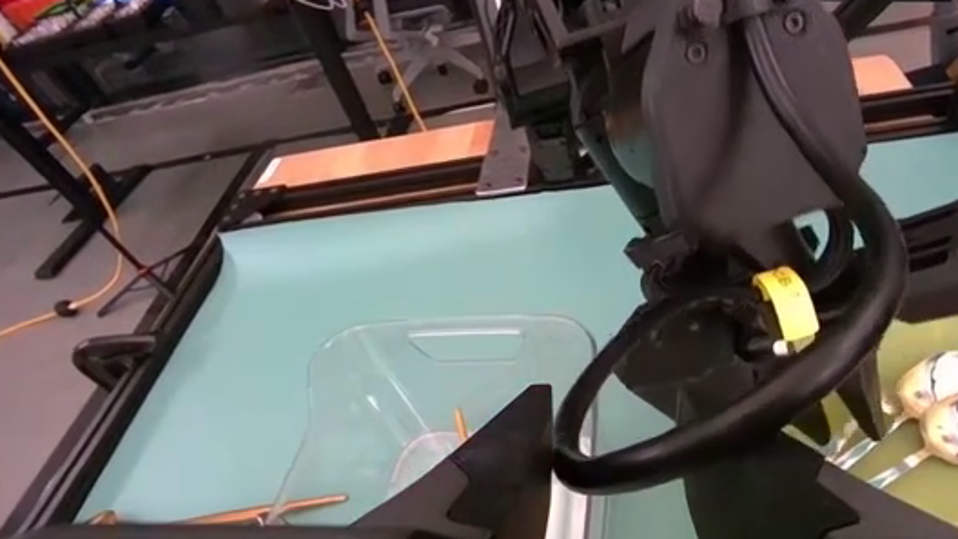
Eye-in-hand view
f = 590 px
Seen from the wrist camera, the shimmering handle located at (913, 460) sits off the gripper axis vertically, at 0.137 m down.
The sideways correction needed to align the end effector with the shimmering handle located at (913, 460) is 0.187 m to the right.
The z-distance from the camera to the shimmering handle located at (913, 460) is 0.325 m.
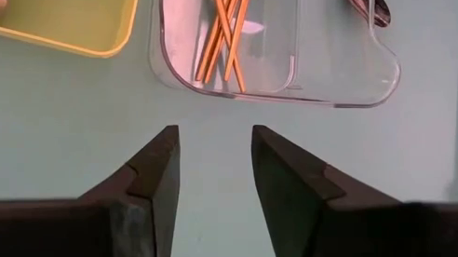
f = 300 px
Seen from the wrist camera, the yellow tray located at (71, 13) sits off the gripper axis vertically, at 0.029 m up.
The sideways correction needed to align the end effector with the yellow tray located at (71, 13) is 0.104 m to the left.
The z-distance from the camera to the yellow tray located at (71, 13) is 0.246 m.
